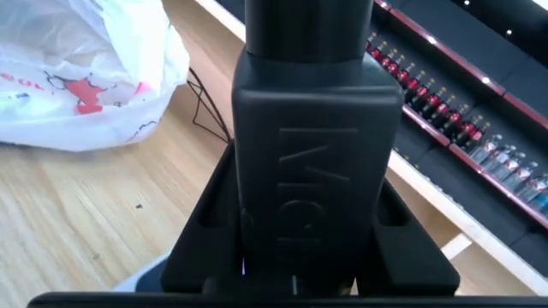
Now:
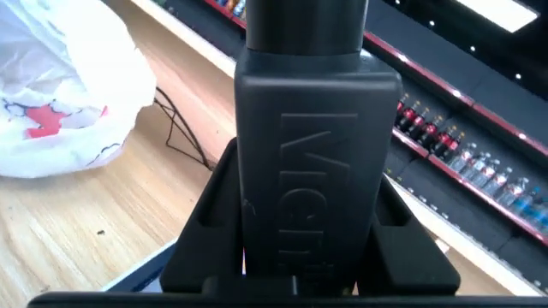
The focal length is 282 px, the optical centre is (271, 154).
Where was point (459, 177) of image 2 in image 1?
[479, 168]
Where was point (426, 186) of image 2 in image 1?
[444, 176]
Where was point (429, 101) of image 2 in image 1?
[456, 88]
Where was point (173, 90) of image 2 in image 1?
[200, 66]
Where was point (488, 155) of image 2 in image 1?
[513, 148]
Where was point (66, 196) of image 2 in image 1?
[106, 170]
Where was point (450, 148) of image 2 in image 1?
[473, 138]
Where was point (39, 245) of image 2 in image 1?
[87, 216]
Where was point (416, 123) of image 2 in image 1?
[440, 110]
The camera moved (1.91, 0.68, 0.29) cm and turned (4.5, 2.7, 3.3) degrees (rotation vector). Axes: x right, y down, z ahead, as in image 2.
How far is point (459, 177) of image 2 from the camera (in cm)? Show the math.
Same point in image 1: (479, 168)
Lens distortion: small
Without the rotation = (479, 168) rotated by (-4.5, -2.7, -3.3) degrees = (461, 178)
Shift in x = 461 − 459 = 2 px, too small to triangulate
Depth by eye ≈ 166.9 cm
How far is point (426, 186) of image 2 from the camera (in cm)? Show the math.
Same point in image 1: (444, 176)
Lens distortion: small
Without the rotation = (444, 176) rotated by (-4.5, -2.7, -3.3) degrees = (429, 188)
Shift in x = 429 − 426 = 3 px, too small to triangulate
Depth by eye ≈ 165.7 cm
